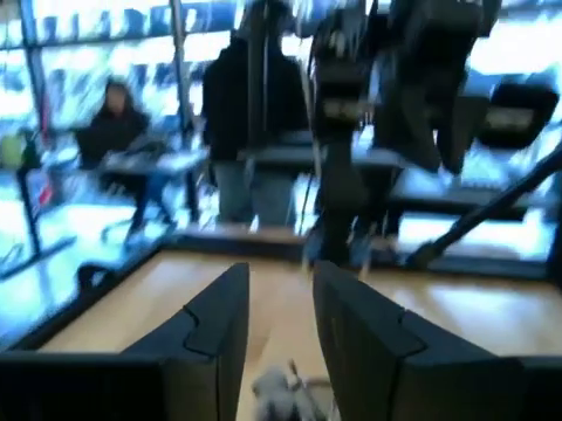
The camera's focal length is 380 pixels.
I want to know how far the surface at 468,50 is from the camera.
317 mm or so.
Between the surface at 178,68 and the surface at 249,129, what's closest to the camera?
The nearer one is the surface at 249,129.
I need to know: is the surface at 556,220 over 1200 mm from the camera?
nope
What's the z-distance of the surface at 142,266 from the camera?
Approximately 733 mm.
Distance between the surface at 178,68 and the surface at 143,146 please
~1331 mm
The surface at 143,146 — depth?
I'd estimate 2258 mm.
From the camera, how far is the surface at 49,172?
2274 mm or so.
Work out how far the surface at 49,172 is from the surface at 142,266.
1976 mm
